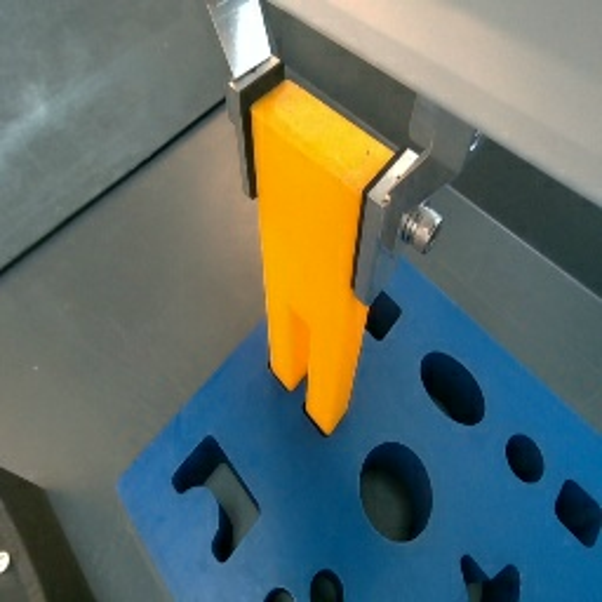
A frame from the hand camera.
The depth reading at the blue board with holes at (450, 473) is 21.7 cm.
